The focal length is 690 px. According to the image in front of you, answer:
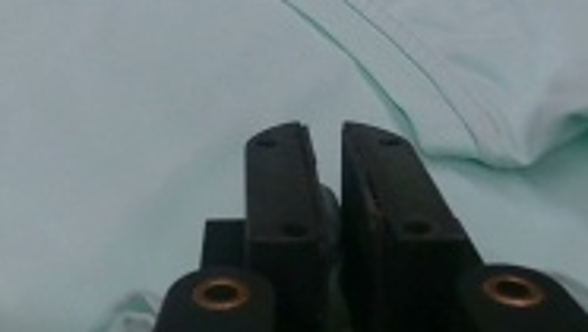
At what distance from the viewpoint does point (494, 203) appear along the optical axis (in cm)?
17.1

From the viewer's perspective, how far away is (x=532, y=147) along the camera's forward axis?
0.572ft

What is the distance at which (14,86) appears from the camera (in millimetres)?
177

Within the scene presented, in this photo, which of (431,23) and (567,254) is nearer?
(567,254)

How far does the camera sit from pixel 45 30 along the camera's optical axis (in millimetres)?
186

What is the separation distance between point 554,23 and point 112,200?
131 mm

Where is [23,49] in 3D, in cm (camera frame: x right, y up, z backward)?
(-7.4, 3.2, -18.3)

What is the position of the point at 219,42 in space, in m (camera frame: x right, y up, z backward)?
(-0.021, 0.034, -0.188)

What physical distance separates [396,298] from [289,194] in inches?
0.77

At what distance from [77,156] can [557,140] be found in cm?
12.0

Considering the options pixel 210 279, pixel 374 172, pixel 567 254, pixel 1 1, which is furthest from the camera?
pixel 1 1

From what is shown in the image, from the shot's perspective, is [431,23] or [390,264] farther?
[431,23]

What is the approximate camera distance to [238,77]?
7.20 inches

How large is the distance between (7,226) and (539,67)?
14.3cm

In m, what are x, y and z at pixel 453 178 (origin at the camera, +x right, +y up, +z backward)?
(0.039, -0.003, -0.173)

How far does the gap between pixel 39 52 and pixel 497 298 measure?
14.9 cm

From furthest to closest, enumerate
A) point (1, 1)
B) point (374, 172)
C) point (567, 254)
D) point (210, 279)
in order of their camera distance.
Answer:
point (1, 1), point (567, 254), point (374, 172), point (210, 279)

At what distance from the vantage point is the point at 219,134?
17.5cm

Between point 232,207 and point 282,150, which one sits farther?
point 232,207

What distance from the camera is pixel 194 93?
18.0 centimetres

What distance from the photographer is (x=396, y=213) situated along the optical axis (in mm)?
85

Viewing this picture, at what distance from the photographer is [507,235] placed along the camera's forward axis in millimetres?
167
